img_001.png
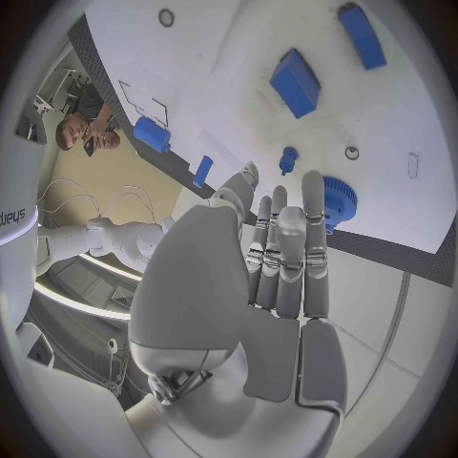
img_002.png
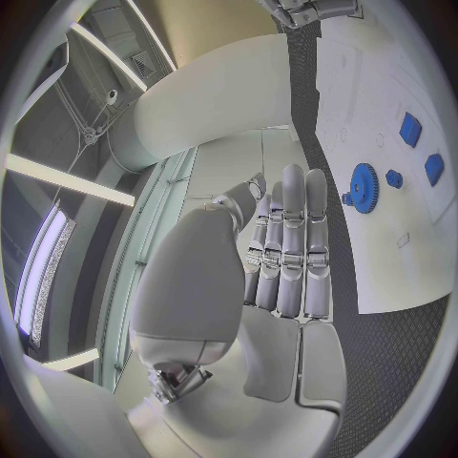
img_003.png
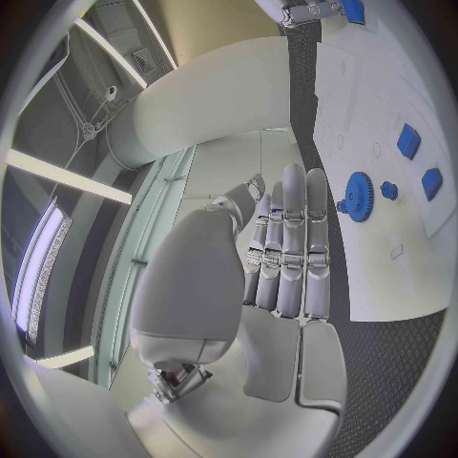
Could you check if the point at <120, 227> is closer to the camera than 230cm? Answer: Yes
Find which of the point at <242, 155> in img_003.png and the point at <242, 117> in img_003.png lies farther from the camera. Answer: The point at <242, 155> in img_003.png
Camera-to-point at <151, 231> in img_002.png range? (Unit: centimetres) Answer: 157.1cm
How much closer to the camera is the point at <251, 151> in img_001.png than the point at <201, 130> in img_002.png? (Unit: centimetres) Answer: 107.8cm
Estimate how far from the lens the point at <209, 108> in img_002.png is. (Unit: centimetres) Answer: 101.5cm
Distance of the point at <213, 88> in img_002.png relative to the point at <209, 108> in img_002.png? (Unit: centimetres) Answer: 17.9cm
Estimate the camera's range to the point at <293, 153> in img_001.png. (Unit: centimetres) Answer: 9.6cm
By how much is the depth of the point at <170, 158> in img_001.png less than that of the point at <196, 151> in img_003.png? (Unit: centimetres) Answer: 135.0cm
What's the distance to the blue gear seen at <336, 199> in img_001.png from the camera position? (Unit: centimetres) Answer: 9.8cm
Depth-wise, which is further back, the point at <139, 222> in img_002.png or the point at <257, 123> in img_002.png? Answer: The point at <139, 222> in img_002.png
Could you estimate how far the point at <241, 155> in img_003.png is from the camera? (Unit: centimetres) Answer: 142.8cm
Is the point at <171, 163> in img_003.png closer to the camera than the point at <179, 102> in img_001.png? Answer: No
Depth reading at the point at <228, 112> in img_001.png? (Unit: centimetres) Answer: 9.7cm
